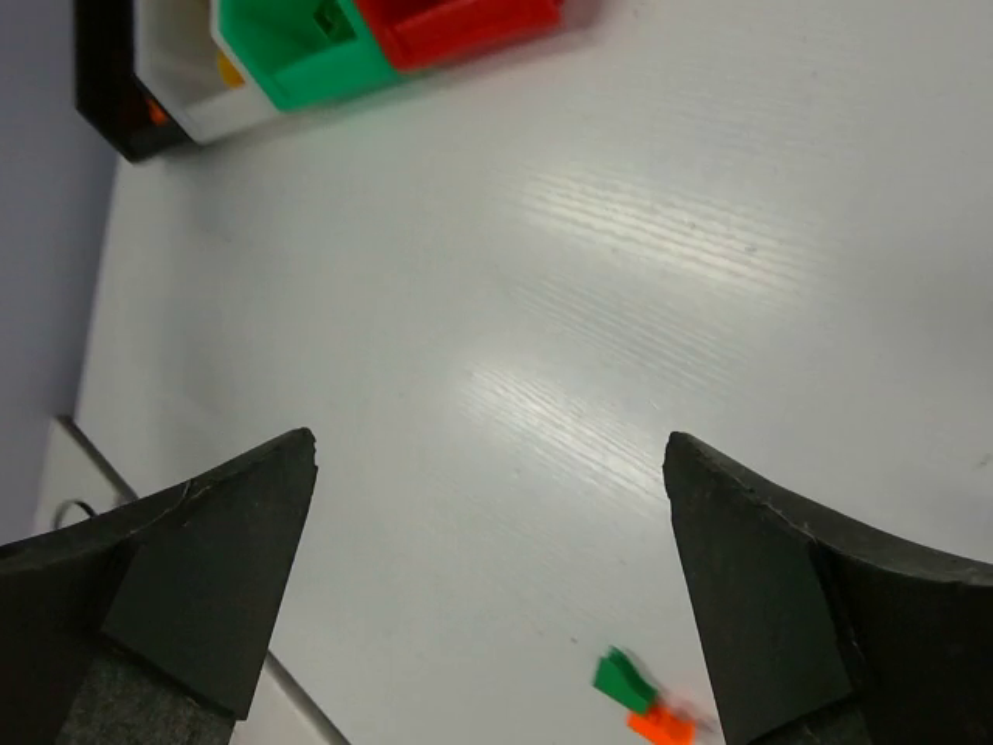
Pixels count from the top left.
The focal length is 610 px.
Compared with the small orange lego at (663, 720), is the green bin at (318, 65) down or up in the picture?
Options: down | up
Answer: up
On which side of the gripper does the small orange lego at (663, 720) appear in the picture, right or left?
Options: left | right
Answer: right
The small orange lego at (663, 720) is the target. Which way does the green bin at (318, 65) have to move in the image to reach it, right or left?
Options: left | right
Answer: right
